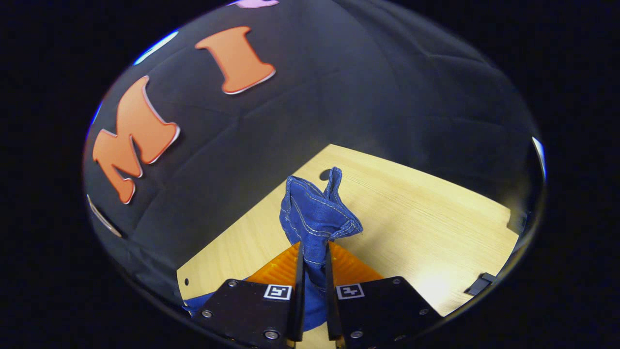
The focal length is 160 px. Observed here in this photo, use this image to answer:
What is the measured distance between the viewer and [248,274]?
297mm

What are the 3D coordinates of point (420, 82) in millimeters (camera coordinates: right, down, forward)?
(394, -394, 348)

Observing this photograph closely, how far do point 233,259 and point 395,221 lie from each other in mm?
437

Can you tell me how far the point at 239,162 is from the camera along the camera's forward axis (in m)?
0.415

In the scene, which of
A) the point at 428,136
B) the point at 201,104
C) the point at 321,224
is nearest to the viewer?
the point at 321,224

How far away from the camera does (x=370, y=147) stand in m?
0.621

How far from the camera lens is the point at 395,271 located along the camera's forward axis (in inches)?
7.27

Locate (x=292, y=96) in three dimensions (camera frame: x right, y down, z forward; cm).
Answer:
(-5.7, -27.4, 39.9)

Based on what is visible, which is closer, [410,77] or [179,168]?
[179,168]

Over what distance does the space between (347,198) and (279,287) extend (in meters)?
0.315

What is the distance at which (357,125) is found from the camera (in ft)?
1.846

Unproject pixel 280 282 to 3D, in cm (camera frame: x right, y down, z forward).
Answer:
(-1.9, 7.4, 7.5)

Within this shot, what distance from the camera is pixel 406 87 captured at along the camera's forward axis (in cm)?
39.6

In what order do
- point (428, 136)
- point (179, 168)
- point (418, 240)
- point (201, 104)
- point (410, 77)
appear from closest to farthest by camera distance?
point (418, 240)
point (201, 104)
point (179, 168)
point (410, 77)
point (428, 136)

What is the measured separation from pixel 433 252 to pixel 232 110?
55.5cm

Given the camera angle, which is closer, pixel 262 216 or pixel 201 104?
pixel 201 104

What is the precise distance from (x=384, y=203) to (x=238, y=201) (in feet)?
1.433

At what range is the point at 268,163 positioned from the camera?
0.474 m

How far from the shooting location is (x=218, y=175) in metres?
0.394

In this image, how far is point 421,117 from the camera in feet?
1.513

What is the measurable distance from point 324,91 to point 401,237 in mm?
510

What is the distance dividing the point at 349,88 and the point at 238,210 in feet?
2.080

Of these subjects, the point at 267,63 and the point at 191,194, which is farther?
the point at 191,194
